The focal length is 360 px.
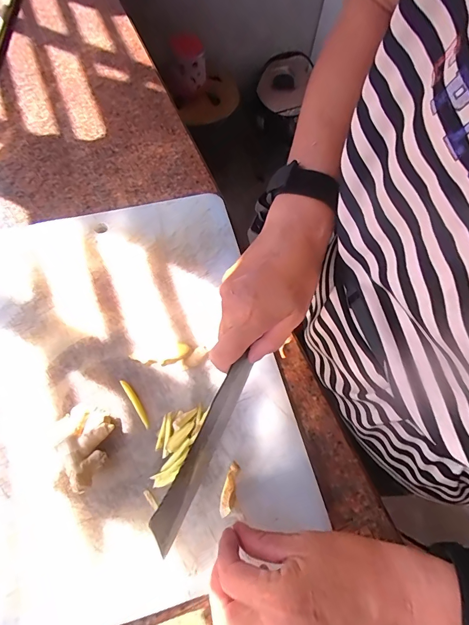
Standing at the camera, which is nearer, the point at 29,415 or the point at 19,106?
the point at 29,415

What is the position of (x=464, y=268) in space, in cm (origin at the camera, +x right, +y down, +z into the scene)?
(12.5, -2.4, 19.8)

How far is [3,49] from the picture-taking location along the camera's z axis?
62.2 centimetres

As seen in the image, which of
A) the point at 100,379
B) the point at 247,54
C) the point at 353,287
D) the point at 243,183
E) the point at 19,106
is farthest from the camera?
the point at 243,183

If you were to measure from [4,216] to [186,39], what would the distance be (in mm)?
1121

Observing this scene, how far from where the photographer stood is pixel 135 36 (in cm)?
65.0

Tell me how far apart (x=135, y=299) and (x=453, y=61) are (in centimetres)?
32.8

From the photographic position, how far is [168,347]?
0.372 metres

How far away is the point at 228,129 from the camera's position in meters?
1.416

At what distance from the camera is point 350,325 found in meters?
0.295

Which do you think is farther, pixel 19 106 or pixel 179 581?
pixel 19 106

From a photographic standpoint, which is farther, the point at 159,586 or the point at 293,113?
the point at 293,113

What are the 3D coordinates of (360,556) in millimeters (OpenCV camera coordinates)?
(82, 159, 238)

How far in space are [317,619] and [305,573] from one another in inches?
0.89

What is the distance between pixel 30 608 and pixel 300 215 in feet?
1.204

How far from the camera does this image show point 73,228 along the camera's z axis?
438 mm

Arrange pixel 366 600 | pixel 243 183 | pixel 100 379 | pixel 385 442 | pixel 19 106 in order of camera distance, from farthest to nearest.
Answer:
pixel 243 183
pixel 19 106
pixel 100 379
pixel 385 442
pixel 366 600

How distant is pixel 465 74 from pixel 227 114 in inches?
51.66

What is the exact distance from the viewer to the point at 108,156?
51.5 centimetres

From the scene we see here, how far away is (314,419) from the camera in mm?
367

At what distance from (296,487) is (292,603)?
0.357ft

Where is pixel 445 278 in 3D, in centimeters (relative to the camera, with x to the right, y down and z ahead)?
(12.1, -1.9, 20.8)

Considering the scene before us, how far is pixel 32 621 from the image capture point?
0.276m
